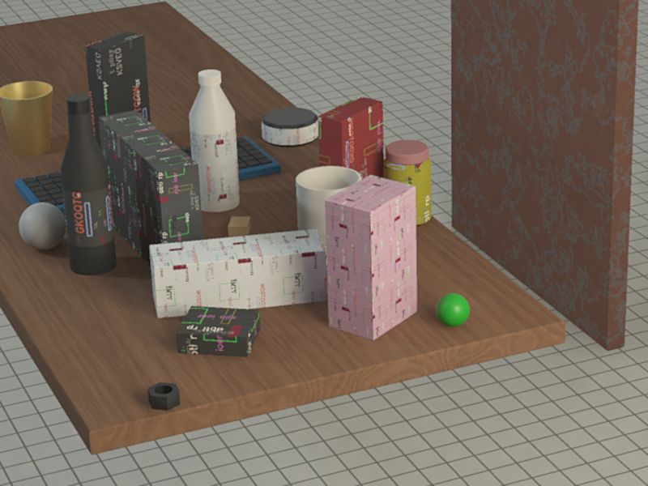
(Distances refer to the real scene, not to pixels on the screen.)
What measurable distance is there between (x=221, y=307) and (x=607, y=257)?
1.659 m

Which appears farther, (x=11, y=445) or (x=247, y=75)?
(x=11, y=445)

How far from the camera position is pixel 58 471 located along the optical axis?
347.5 cm

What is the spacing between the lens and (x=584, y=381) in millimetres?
3732

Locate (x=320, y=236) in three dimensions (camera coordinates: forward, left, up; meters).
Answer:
(2.361, 0.005, 0.008)

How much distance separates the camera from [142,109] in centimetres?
275.5

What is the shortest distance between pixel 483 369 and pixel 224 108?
144.1 centimetres

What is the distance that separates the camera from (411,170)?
7.985 feet

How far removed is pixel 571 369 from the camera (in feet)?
12.392

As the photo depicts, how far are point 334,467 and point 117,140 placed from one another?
4.017 feet

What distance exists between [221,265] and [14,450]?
1445 mm

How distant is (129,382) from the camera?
82.83 inches

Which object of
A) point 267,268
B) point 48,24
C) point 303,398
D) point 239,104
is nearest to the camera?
point 303,398

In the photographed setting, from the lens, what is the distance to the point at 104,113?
8.885ft

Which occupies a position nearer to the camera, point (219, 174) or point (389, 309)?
point (389, 309)

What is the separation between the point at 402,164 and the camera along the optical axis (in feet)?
7.988

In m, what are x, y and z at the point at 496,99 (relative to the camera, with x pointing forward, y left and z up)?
(4.092, -0.381, 0.318)
